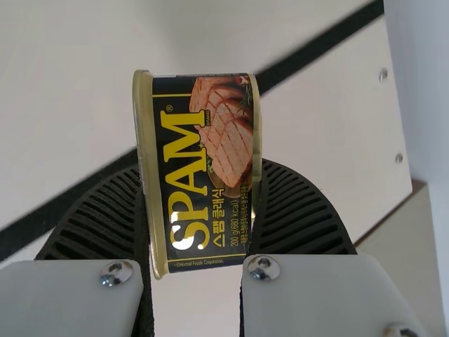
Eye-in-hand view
Input: How wide should I open the fingers to get around the can at (198,122)? Round it.
Output: around 4 cm
Input: Give the true size of the can at (198,122) along its longest axis. Round it.
Output: around 7 cm
Input: Depth of the black strip at (22,232) from the viewer? Round it.
Output: around 24 cm
Input: Quick check: how far is the black strip at (22,232) from the can at (198,122)? Round it.
Output: around 23 cm
